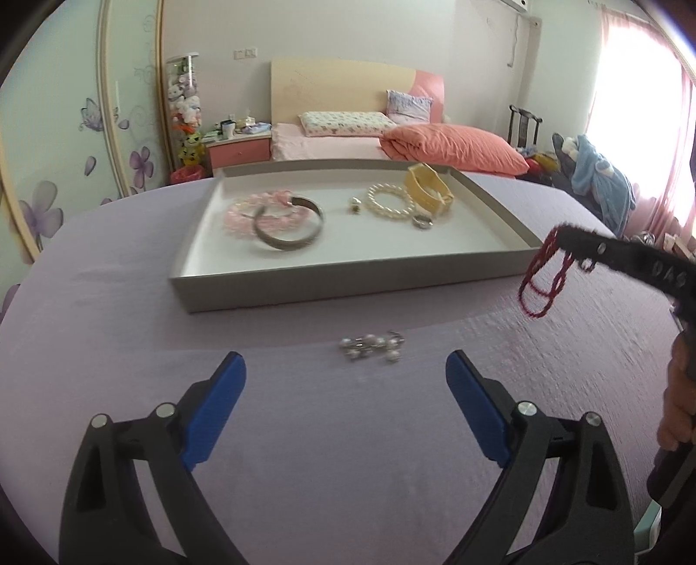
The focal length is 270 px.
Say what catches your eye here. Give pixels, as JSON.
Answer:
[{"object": "bracelet", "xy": [542, 280]}]

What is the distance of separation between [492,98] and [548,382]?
3064mm

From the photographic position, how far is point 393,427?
12.9 centimetres

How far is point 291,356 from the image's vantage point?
0.157 metres

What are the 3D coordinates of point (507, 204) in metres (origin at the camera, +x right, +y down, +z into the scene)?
(0.260, -0.129, 0.362)

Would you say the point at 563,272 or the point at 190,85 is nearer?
the point at 563,272

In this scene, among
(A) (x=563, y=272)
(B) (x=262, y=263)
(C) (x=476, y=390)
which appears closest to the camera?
(C) (x=476, y=390)

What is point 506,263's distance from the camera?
8.17 inches

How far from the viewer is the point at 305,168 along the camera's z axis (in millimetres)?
316

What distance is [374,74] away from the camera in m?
1.650

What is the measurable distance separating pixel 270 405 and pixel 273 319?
0.061 m

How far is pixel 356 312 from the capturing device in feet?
0.608

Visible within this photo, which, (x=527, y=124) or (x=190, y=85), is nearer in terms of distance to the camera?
(x=190, y=85)

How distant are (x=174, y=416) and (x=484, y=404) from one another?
98mm

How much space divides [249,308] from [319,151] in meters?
1.366

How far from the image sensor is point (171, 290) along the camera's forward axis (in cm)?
18.5

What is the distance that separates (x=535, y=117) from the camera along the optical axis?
172.2cm

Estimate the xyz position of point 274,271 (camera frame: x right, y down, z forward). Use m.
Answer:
(-0.044, -0.007, 0.160)
